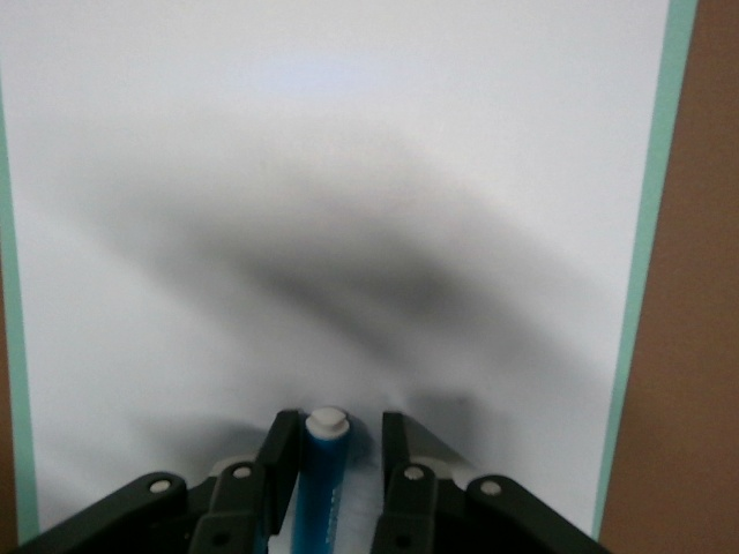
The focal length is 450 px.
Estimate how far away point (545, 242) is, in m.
0.15
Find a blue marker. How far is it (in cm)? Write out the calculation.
Position in the image: (320, 485)
Opposite edges: (298, 478), (341, 484)
Size in the image = sqrt((341 - 298)^2 + (484 - 478)^2) = 43 px
True size ≈ 1.5 cm
Depth = focal length * true size / size in the image = 450 * 1.5 / 43 = 15.7 cm
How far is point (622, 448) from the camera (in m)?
0.16
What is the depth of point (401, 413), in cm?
15.9
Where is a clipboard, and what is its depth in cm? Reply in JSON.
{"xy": [345, 166], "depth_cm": 14.8}
